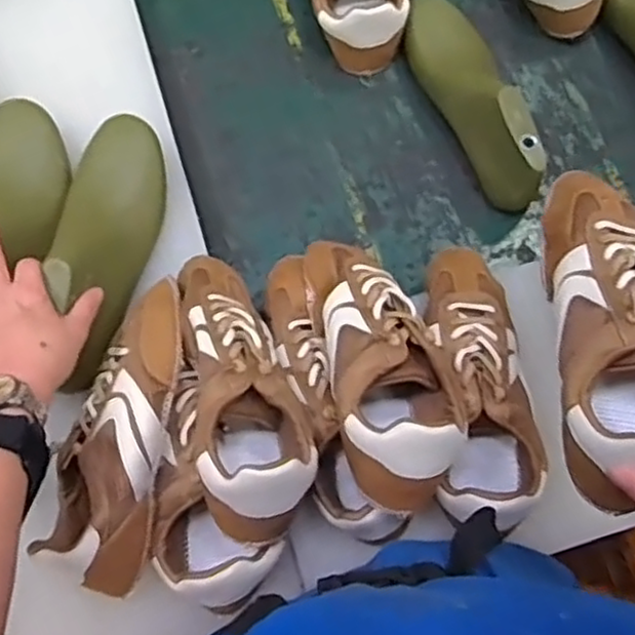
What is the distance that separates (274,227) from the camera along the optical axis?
0.708m

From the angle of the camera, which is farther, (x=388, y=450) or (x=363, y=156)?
(x=363, y=156)

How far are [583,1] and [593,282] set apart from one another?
1.332 feet

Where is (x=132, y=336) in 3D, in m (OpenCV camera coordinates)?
(-0.146, 0.015, 0.560)

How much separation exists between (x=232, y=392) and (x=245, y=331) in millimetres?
63

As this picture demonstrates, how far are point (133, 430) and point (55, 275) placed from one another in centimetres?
13.3

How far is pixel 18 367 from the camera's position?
49.0cm

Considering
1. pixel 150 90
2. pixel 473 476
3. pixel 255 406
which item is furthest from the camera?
pixel 150 90

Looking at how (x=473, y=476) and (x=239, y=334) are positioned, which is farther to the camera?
(x=473, y=476)

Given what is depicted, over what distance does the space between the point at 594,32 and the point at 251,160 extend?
1.334 ft

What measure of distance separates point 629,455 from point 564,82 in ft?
1.626

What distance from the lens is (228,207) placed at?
2.341 ft

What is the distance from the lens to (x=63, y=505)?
22.60 inches

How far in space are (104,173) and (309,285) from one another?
19.8cm

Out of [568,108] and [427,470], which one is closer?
[427,470]

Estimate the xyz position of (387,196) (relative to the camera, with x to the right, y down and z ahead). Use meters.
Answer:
(0.071, -0.123, 0.726)

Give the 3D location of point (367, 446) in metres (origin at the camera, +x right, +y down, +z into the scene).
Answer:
(0.034, 0.088, 0.489)

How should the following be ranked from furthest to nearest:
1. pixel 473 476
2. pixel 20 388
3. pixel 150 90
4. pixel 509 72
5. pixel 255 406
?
pixel 509 72
pixel 150 90
pixel 473 476
pixel 255 406
pixel 20 388

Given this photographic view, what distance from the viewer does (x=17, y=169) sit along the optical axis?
611 mm

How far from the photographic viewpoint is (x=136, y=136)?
0.632 metres

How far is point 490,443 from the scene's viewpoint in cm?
61.0

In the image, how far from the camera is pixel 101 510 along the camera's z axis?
503 mm

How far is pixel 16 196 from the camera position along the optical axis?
60.4 cm
